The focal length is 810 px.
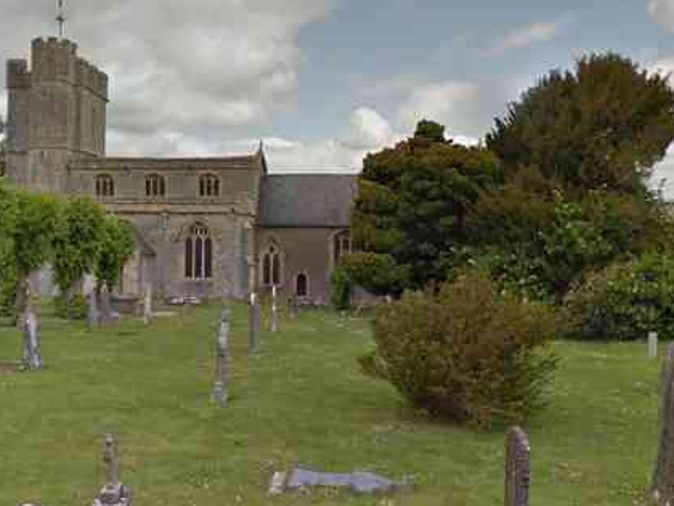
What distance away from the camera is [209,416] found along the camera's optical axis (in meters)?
15.0

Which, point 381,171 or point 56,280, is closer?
point 56,280

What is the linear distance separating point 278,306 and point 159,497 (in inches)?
1486

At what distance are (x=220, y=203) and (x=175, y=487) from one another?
38973 mm

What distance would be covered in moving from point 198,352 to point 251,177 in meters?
30.4

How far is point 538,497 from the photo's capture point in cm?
1071

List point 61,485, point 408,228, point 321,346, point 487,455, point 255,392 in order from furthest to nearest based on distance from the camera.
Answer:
point 408,228 > point 321,346 > point 255,392 > point 487,455 > point 61,485

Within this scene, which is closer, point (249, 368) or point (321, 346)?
point (249, 368)

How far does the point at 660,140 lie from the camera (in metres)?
34.5

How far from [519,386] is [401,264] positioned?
25173mm

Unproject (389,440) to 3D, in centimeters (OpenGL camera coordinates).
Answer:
(82, -307, -1359)

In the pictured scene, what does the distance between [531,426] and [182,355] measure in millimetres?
11660

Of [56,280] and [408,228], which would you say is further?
[408,228]

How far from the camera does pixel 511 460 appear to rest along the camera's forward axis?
25.3ft

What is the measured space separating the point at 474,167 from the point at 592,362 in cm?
1622

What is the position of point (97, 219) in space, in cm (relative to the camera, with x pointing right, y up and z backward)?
(-1005, 140, -3295)

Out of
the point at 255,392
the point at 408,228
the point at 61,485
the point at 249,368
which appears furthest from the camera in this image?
the point at 408,228

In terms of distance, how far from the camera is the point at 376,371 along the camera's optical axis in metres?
16.0

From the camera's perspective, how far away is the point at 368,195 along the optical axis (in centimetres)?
4048

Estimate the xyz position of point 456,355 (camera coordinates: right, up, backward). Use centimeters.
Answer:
(203, -177, -1447)

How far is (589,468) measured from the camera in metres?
12.3

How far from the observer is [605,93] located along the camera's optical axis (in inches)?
1332

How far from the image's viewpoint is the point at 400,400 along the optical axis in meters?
16.8
